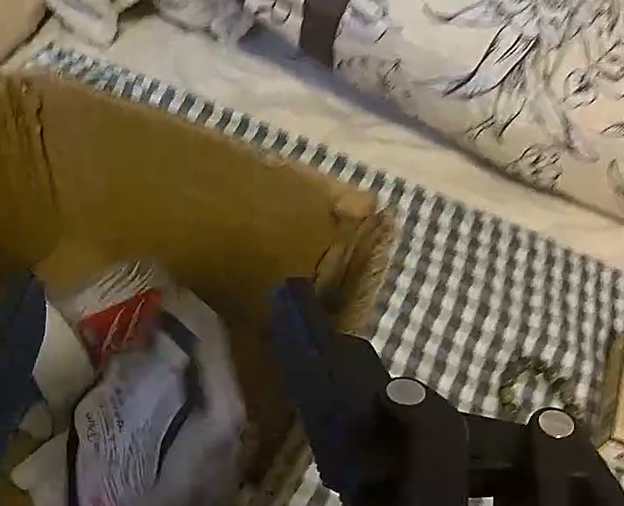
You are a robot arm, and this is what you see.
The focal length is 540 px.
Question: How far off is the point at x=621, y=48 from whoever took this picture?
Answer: 42.6 cm

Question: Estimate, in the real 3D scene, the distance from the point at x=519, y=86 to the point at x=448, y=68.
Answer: 6.7 cm

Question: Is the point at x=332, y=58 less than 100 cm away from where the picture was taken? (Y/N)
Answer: Y

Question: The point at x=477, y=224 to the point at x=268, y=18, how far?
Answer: 26.4 cm

